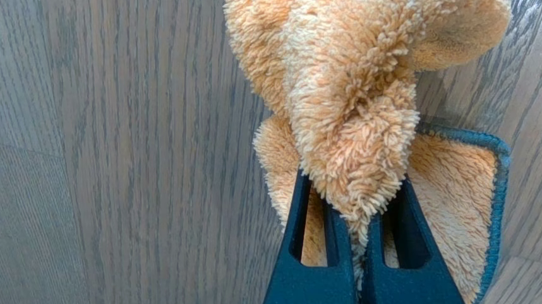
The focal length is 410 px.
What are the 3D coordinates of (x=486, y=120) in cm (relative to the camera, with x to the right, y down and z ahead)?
(10.6, -1.6, 19.0)

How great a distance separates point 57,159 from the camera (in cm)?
28.5

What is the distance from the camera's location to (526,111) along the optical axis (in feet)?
0.601

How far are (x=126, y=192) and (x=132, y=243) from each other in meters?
0.043

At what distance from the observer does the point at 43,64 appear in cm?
25.6

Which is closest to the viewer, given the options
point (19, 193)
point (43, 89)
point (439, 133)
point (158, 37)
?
point (439, 133)

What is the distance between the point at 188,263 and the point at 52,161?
11.4 centimetres

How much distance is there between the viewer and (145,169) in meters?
0.267

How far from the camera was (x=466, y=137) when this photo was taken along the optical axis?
0.173m

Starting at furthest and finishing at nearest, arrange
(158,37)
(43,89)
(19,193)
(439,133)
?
(19,193)
(43,89)
(158,37)
(439,133)

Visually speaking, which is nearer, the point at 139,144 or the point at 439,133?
the point at 439,133

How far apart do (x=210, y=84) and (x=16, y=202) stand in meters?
0.190

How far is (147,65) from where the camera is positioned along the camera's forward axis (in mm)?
235

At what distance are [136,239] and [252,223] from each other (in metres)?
0.091

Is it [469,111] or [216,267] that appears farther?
[216,267]

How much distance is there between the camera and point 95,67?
246mm

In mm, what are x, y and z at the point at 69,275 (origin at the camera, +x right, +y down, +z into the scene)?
(-155, 96, 333)

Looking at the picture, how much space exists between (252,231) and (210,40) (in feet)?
0.392

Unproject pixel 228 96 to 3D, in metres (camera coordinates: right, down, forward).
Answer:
(-0.023, -0.031, 0.228)

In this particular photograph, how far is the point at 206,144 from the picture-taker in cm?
24.5

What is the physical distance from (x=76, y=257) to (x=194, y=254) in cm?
10.2

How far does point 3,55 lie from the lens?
0.262 metres

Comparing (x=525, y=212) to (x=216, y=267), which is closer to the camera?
(x=525, y=212)
